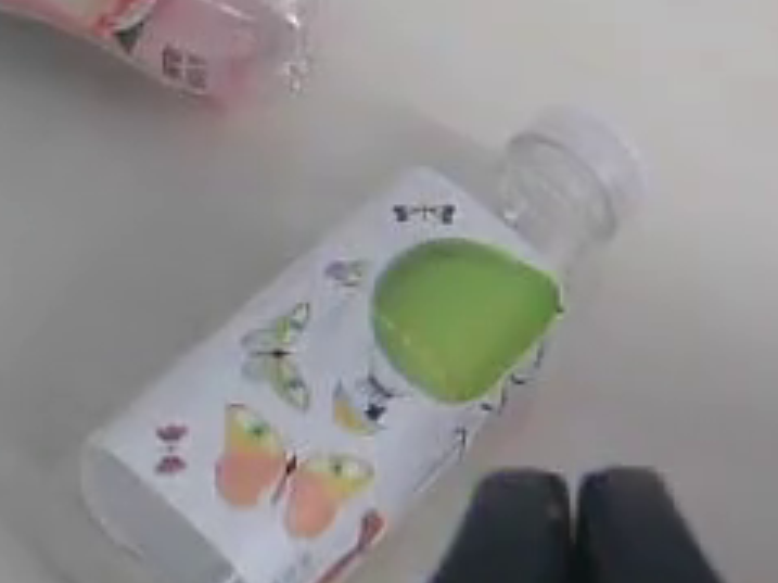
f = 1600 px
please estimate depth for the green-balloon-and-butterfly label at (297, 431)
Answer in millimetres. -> Roughly 369 mm.
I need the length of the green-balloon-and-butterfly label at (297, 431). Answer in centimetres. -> Roughly 10.6 cm.
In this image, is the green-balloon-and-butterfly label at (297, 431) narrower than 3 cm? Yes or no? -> No.
